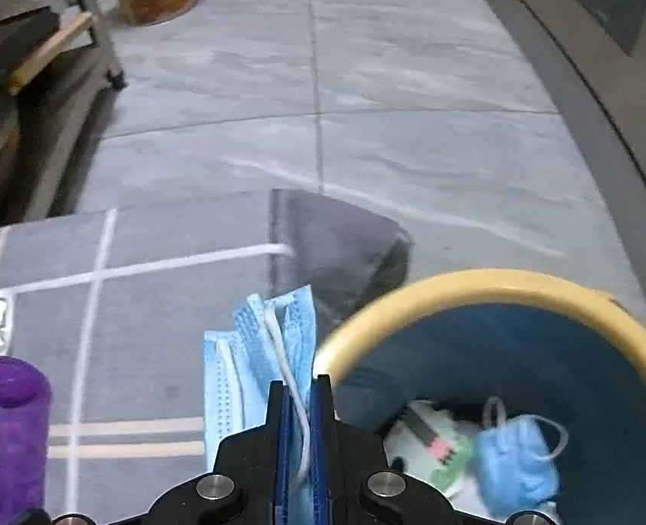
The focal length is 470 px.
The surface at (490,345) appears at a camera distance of 12.0 inches.
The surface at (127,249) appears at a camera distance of 13.1 inches.
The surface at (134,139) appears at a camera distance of 30.1 inches.
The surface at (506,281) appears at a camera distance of 10.4 inches.
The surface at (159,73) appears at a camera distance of 34.7 inches.
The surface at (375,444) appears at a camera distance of 3.6 inches.
